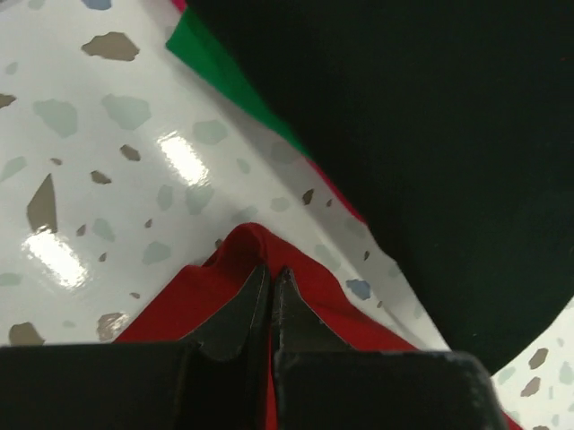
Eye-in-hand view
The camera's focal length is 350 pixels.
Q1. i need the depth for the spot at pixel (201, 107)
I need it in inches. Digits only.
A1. 7.7

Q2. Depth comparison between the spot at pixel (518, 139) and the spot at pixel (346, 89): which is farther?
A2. spot at pixel (518, 139)

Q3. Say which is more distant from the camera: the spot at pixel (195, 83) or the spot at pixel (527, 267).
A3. spot at pixel (195, 83)

